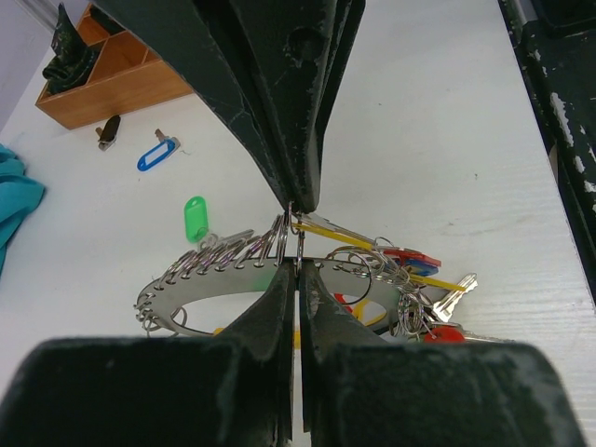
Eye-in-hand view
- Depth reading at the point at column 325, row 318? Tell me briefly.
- Close to 8.9 cm.
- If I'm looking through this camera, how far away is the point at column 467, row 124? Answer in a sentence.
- Its depth is about 26.6 cm.
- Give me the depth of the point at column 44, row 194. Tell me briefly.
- 43.6 cm, roughly.
